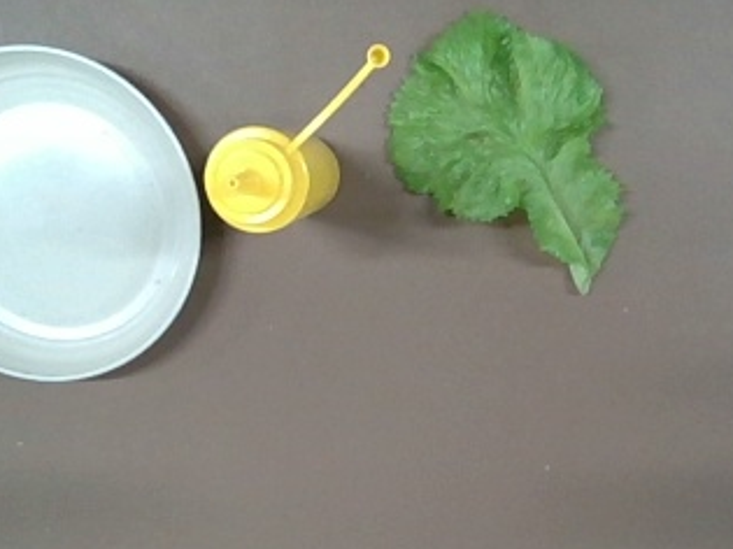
Prompt: From where this photo was taken, how far away is the surface at (573, 40)? (Unit: millimeters) Spell it out.
Response: five hundred twenty-five millimetres

Prompt: Estimate how far from the lens the surface at (226, 143) is. (Unit: millimeters) Spell it out.
Response: four hundred seven millimetres

Prompt: Compute the depth of the surface at (187, 312) in camera coordinates. (Unit: millimeters) Spell it out.
Response: five hundred seventy-one millimetres

Prompt: Can you tell if the surface at (552, 59) is more than 210 millimetres away from the camera? (Y/N)
Response: Y

Prompt: Find the depth of the surface at (429, 182). (Unit: millimeters) Spell it out.
Response: five hundred thirty-five millimetres

Prompt: The surface at (275, 405) is how far from the camera? (Unit: millimeters) Spell it out.
Response: five hundred seventy-two millimetres

Prompt: How far does the camera sit from the surface at (382, 264)? (Unit: millimeters) Spell it out.
Response: five hundred fifty-four millimetres

Prompt: How far is the surface at (382, 264) to the surface at (275, 405)? (Unit: millimeters) Spell it out.
Response: one hundred fourteen millimetres

